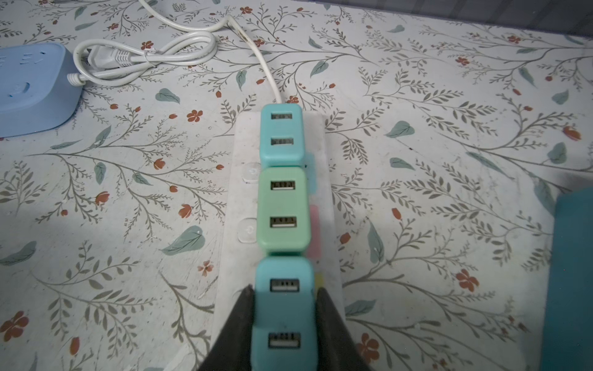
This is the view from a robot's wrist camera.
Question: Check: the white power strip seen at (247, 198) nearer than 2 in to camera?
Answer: no

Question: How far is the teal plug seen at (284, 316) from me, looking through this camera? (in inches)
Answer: 3.2 in

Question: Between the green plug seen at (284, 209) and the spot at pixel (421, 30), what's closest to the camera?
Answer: the green plug seen at (284, 209)

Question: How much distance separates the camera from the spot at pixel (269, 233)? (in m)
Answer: 0.096 m

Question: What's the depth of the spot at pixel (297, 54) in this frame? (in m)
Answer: 0.267 m

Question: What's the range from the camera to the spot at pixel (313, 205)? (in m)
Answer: 0.150 m

